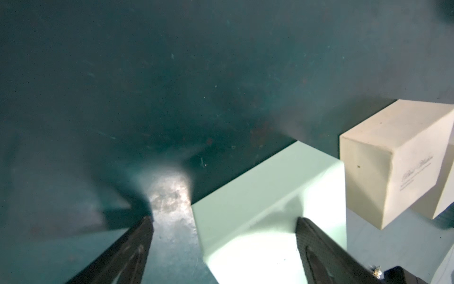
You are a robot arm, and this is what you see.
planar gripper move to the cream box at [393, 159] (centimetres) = right: 11.8, then up: 2.5
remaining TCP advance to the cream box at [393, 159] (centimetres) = 3.1
